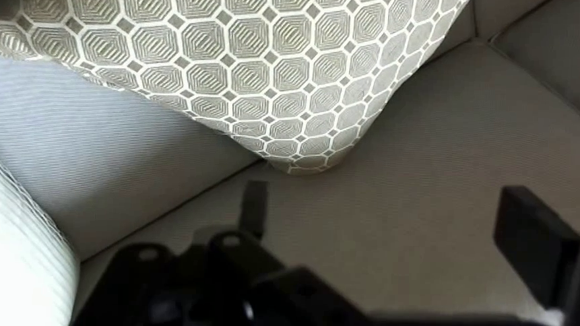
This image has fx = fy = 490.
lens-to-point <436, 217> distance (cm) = 68.2
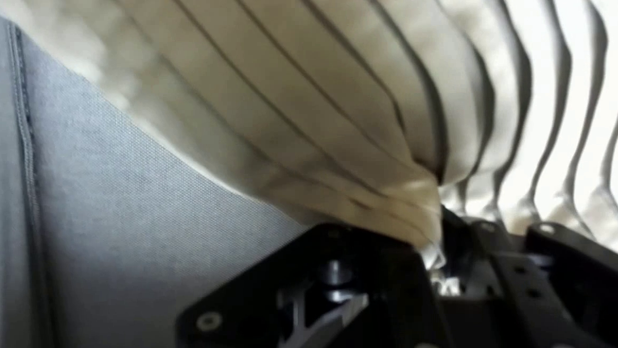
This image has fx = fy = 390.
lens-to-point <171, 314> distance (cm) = 27.1
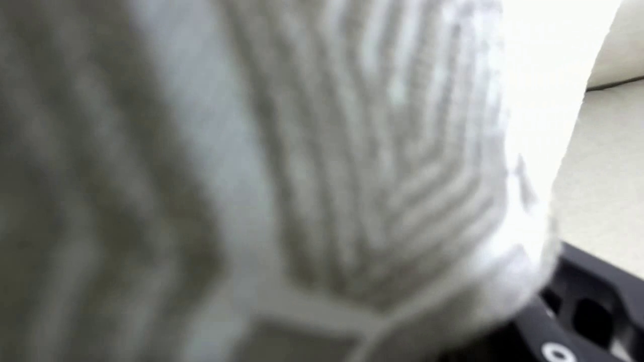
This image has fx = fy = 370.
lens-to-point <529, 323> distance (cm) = 7.7
